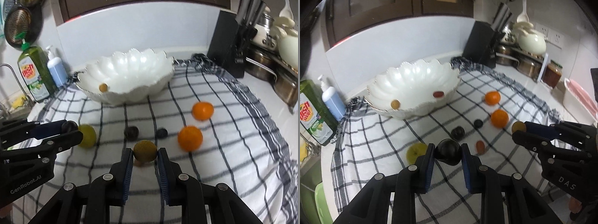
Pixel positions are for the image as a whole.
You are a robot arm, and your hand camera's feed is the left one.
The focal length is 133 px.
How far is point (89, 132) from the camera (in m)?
0.23
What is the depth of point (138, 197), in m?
0.17
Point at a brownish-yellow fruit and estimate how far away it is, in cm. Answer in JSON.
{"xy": [145, 150], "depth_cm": 11.8}
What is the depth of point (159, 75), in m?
0.37
